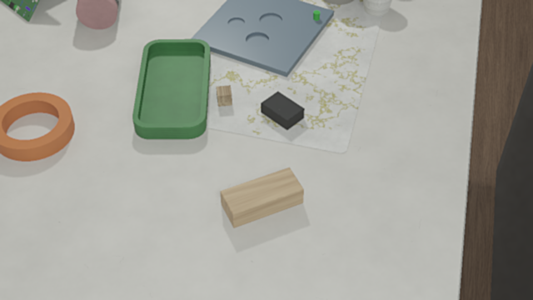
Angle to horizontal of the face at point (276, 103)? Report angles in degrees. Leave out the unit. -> 0
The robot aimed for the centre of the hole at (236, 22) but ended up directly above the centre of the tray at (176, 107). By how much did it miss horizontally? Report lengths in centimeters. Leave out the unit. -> 17.6
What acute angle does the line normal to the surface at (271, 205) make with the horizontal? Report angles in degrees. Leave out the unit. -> 1
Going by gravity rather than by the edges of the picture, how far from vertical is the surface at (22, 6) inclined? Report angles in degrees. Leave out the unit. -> 44
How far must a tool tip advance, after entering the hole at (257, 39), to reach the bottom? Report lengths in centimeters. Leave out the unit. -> 0.5
